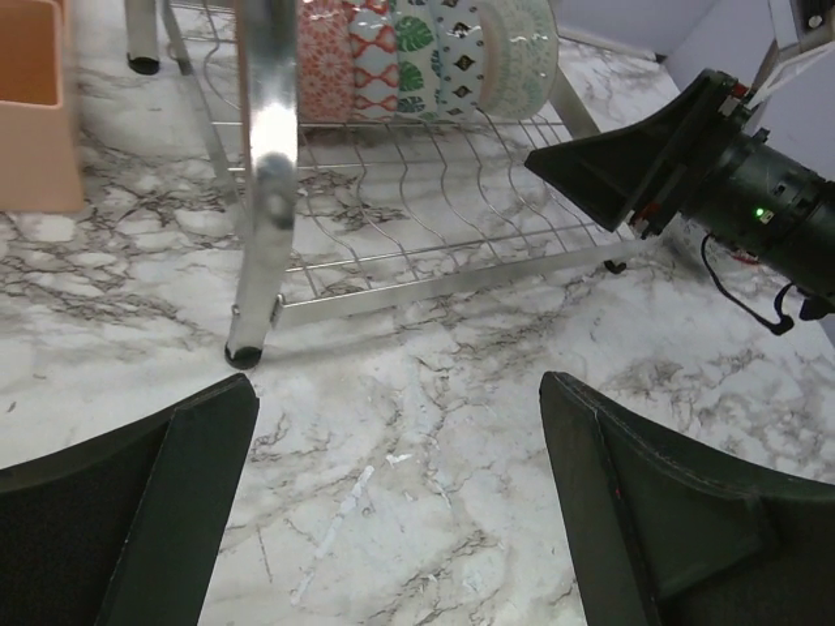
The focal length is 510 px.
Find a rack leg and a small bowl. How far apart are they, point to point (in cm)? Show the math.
Rack leg: at (140, 29), depth ≈ 38.0 cm
Small bowl: at (372, 38), depth ≈ 33.7 cm
Difference in the image plane ≈ 18.2 cm
Depth difference = 38.0 − 33.7 = 4.3 cm
Total distance = √(difference in the image plane² + depth difference²) = √(18.2² + 4.3²) = 18.7 cm
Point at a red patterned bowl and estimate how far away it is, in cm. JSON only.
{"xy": [326, 58], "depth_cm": 32.6}
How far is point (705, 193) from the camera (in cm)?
30.0
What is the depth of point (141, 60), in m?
0.402
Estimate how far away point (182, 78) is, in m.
0.410
